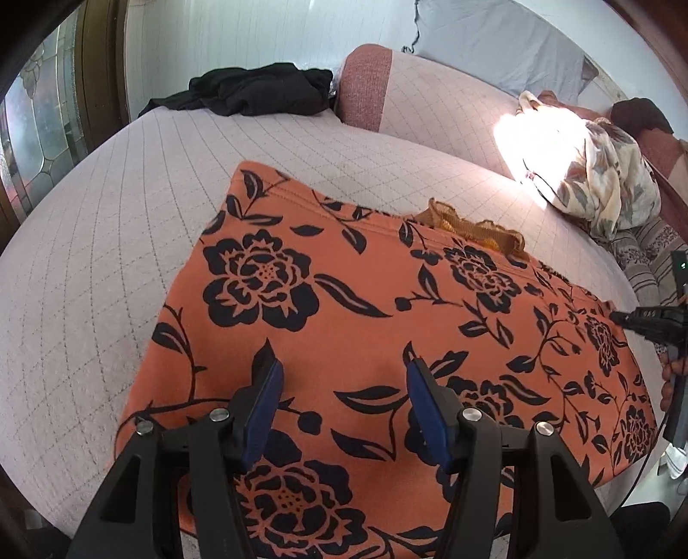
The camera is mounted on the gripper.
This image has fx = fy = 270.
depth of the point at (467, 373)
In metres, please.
approx. 0.146 m
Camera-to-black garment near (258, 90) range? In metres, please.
approx. 0.374 m
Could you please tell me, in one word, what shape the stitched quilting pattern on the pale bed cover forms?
Diamond
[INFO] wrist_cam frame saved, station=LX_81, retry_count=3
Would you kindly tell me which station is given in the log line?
Station LX_81
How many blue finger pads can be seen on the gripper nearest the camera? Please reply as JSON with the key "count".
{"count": 2}
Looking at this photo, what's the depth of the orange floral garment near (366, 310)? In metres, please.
approx. 0.162 m
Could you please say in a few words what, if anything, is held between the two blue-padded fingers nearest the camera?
Nothing, they are open
